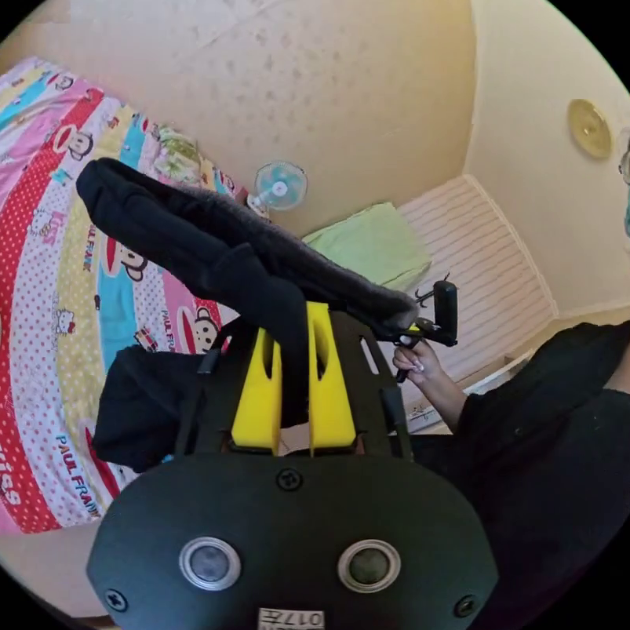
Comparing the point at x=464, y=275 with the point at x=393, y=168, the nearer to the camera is the point at x=393, y=168.
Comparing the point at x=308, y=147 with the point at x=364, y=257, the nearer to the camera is the point at x=308, y=147.
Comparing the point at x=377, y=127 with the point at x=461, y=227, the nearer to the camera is the point at x=377, y=127.
